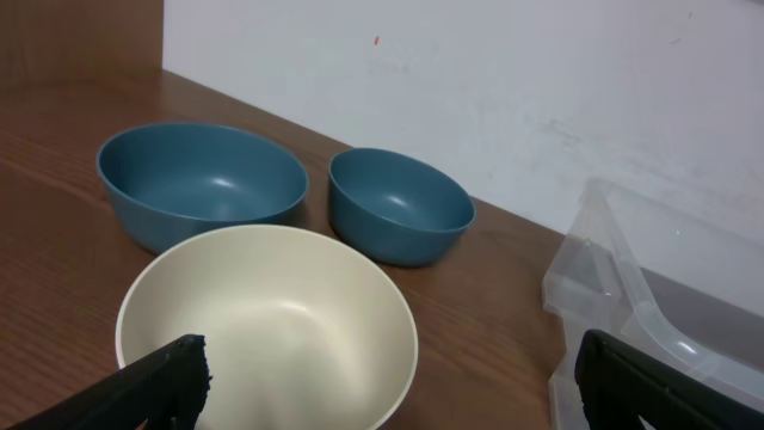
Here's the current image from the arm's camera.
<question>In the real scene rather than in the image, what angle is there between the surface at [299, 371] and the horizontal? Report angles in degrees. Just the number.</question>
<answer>2</answer>
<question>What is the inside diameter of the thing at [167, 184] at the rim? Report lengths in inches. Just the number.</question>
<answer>6.0</answer>
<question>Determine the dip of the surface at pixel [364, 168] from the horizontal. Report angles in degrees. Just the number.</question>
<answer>74</answer>
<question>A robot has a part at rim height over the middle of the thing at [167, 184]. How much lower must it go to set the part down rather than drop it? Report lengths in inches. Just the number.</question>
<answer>2.4</answer>
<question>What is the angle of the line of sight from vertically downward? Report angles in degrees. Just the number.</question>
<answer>59</answer>
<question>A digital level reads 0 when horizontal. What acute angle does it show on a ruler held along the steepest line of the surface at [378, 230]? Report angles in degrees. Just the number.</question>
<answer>74</answer>
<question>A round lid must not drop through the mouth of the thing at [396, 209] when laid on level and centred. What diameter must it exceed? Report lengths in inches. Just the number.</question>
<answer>6.1</answer>
